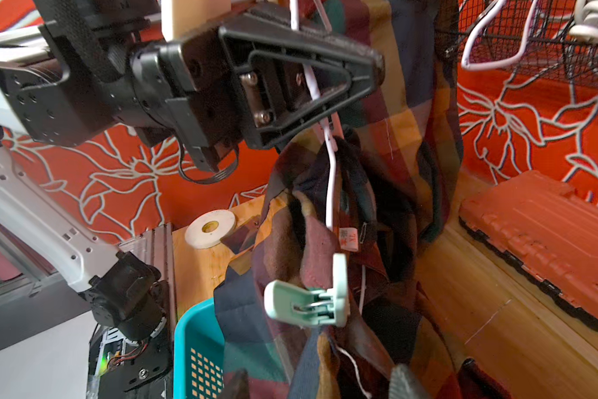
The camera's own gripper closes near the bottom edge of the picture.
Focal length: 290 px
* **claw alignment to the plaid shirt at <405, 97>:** right: 12 cm, up: 4 cm
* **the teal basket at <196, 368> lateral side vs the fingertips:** left
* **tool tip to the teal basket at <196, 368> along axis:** 18 cm
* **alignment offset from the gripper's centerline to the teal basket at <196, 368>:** left: 16 cm, down: 23 cm
